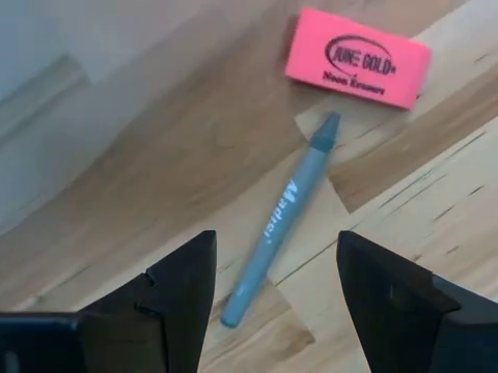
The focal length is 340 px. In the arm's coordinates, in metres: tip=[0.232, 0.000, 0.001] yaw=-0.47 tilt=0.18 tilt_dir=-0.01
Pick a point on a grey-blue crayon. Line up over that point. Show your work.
Grey-blue crayon: at (280, 233)
Where the gripper would land: (273, 231)
Error right in the image ≈ 0.003 m
Error up in the image ≈ -0.002 m
Image right, in the arm's axes = (cos(yaw), sin(yaw)) = (cos(-0.47), sin(-0.47)) = (0.892, -0.453)
Image up, in the arm's axes = (-sin(yaw), cos(yaw)) = (0.453, 0.892)
Move = error right · image right + error up · image up = 0.003 · (0.892, -0.453) + (-0.002) · (0.453, 0.892) = (0.002, -0.003) m
Target = tip + move = (0.232, 0.000) + (0.002, -0.003) = (0.234, -0.003) m
Length of the move = √(0.002² + (-0.003)²) = 0.004 m
Already lined up (within 0.02 m)? 0.004 < 0.02, so yes
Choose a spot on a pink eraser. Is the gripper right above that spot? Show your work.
Pink eraser: at (357, 72)
Where the gripper would land: (273, 231)
Error right in the image ≈ 0.026 m
Error up in the image ≈ 0.056 m
Image right, in the arm's axes = (cos(yaw), sin(yaw)) = (cos(-0.47), sin(-0.47)) = (0.892, -0.453)
Image up, in the arm's axes = (-sin(yaw), cos(yaw)) = (0.453, 0.892)
Move = error right · image right + error up · image up = 0.026 · (0.892, -0.453) + 0.056 · (0.453, 0.892) = (0.049, 0.038) m
Target = tip + move = (0.232, 0.000) + (0.049, 0.038) = (0.281, 0.038) m
Length of the move = √(0.049² + 0.038²) = 0.062 m
Lined up (within 0.02 m)? 0.062 ≥ 0.02, so no
